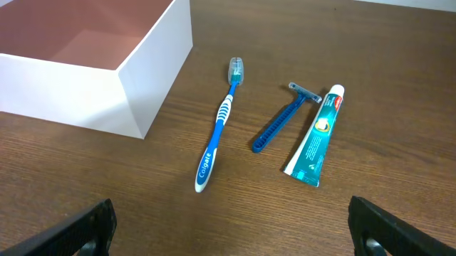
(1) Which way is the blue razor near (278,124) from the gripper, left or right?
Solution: right
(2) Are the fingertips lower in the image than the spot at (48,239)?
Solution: no
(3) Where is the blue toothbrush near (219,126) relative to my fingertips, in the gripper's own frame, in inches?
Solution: left by 0.3 in, down by 1.4 in, forward by 6.4 in
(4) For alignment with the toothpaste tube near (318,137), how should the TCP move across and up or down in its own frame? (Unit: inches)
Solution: right by 3.9 in, down by 1.7 in
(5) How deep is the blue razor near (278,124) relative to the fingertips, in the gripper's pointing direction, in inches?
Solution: 6.9 in
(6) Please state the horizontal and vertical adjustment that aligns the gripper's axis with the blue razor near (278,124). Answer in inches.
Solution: right by 2.4 in, down by 1.5 in
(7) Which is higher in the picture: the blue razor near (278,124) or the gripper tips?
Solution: the blue razor near (278,124)
